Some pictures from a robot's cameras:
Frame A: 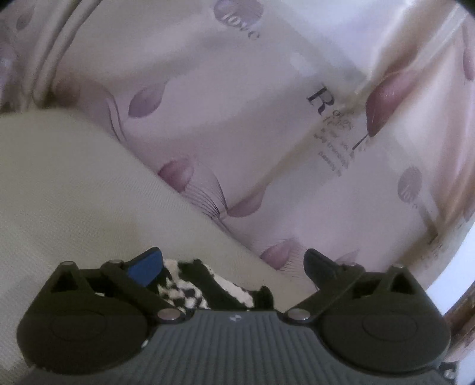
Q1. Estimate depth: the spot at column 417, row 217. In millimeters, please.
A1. 369

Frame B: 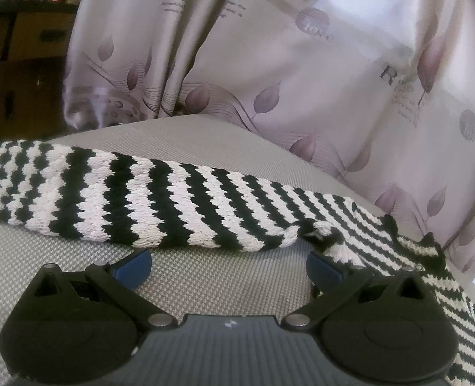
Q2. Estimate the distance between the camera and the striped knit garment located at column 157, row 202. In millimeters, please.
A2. 199

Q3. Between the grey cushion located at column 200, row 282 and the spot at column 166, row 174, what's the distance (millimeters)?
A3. 121

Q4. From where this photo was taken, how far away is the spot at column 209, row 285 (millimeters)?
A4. 158

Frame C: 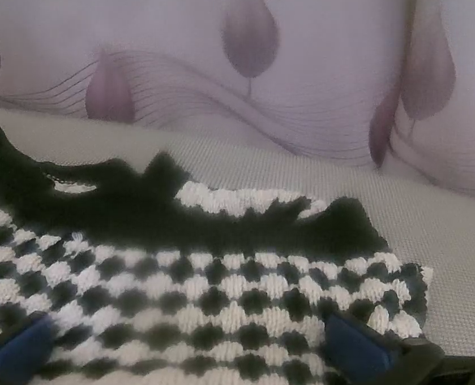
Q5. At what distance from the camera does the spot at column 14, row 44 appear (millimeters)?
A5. 385

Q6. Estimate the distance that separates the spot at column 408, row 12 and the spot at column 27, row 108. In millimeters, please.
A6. 390

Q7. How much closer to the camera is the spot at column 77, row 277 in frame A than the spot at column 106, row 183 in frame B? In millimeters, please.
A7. 119

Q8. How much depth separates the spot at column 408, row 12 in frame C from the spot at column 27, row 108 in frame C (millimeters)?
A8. 100

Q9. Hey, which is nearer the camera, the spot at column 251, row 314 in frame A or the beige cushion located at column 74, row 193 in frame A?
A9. spot at column 251, row 314 in frame A

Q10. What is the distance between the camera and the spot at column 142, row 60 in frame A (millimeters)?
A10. 295

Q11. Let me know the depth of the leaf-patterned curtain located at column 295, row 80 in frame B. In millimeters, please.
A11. 497

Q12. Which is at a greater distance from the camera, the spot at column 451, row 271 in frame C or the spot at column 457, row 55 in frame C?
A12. spot at column 457, row 55 in frame C

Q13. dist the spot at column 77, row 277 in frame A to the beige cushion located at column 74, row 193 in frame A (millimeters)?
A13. 171

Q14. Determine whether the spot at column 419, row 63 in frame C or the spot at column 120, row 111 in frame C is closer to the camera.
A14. spot at column 419, row 63 in frame C

